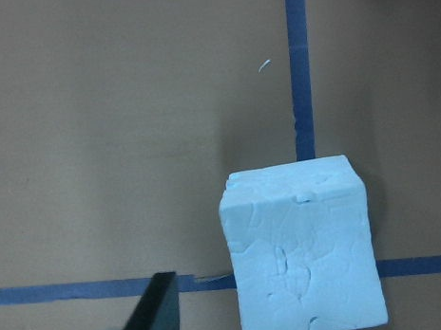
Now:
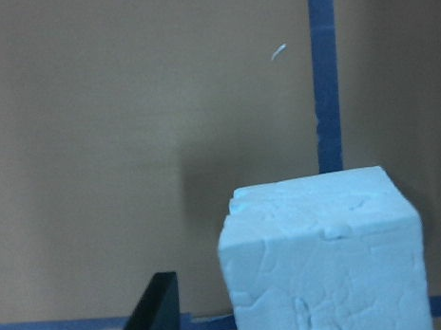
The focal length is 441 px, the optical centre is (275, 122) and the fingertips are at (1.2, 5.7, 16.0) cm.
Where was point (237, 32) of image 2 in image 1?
[232, 50]
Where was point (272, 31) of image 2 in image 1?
[259, 49]
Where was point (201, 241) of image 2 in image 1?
[204, 216]
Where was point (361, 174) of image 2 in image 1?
[328, 161]
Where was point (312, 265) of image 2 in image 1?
[287, 221]
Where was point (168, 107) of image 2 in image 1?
[178, 109]
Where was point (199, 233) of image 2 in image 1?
[203, 209]
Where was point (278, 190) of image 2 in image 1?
[265, 173]
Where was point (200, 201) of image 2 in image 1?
[203, 183]
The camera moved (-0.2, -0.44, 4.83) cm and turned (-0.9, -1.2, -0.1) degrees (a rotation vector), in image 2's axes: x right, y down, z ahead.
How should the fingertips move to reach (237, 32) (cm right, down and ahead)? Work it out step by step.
Match in image 1: (232, 50)
Lens distortion: small
Without the rotation = (232, 50) rotated by (0.9, 1.2, 0.1) degrees = (241, 43)
Disparity in y = 43 - 32 = 11 px
Pixels from centre = 43 - 122 = -79 px
Depth = (focal length * move down - pixels from centre * move ahead) / disparity = (441 * (-0.44) - (-79) * 4.83) / 11 = (-194.04 - (-381.57)) / 11 = 187.53 / 11 = 17.0 cm
Right of the camera = (x - centre x) * depth / focal length = (237 - 275) * 17.0 / 441 = -1.5 cm
Down from the camera = (y - centre y) * depth / focal length = (32 - 122) * 17.0 / 441 = -3.5 cm
From the fingertips = (right, down, depth) - fingertips = (-1.5, -3.5, 17.0) - (1.2, 5.7, 16.0) = (-2.7, -9.2, 1.0) cm
Would closing now pinch that exact spot? no
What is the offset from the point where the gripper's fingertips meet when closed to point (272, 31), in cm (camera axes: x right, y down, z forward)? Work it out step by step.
Match in image 1: (259, 49)
Lens distortion: small
Without the rotation = (259, 49) rotated by (0.9, 1.2, 0.1) degrees = (268, 42)
Disparity in y = 42 - 31 = 11 px
Pixels from centre = 42 - 122 = -80 px
Depth = (focal length * move down - pixels from centre * move ahead) / disparity = (441 * (-0.44) - (-80) * 4.83) / 11 = (-194.04 - (-386.4)) / 11 = 192.36 / 11 = 17.5 cm
Right of the camera = (x - centre x) * depth / focal length = (272 - 275) * 17.5 / 441 = -0.1 cm
Down from the camera = (y - centre y) * depth / focal length = (31 - 122) * 17.5 / 441 = -3.6 cm
From the fingertips = (right, down, depth) - fingertips = (-0.1, -3.6, 17.5) - (1.2, 5.7, 16.0) = (-1.3, -9.3, 1.5) cm
Would closing now pinch that exact spot? no
